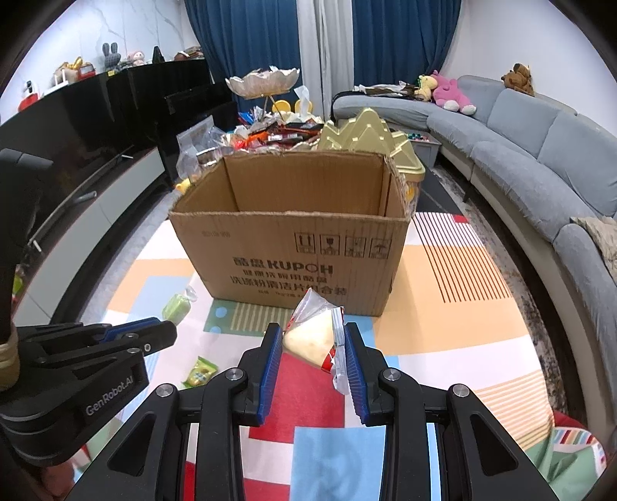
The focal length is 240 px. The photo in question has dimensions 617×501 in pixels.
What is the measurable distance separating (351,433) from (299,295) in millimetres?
164

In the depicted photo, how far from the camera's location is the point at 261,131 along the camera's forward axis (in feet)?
1.826

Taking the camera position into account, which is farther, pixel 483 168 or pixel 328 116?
pixel 328 116

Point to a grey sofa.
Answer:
[539,154]

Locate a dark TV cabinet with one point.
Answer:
[96, 126]

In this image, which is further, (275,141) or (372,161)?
(275,141)

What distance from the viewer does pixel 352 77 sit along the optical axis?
1.911 meters

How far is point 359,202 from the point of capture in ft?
1.076

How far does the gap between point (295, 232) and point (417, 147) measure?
5.363 feet

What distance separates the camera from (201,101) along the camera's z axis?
1526 millimetres

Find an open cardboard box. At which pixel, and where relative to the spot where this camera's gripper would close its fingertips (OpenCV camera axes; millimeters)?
[296,246], offset (-15, -53, 81)

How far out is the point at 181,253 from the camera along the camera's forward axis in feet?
1.302

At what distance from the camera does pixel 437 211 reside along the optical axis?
441 mm

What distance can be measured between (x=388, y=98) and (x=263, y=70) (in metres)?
1.542

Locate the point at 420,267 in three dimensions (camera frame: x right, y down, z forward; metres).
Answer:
(0.166, 0.003, 0.337)

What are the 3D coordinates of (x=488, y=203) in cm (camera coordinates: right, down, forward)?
(109.6, -38.3, 114.4)

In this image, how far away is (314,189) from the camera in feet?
1.066

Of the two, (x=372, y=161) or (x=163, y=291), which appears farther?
(x=163, y=291)

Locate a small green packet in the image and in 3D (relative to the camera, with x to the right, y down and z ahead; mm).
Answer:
(200,372), at (-128, 123, 232)

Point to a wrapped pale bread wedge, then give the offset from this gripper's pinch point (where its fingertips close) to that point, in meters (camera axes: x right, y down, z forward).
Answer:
(311, 335), offset (-0.002, -0.002, -0.014)

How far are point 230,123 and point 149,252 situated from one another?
2.249 metres

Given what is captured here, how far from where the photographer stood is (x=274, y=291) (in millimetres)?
272
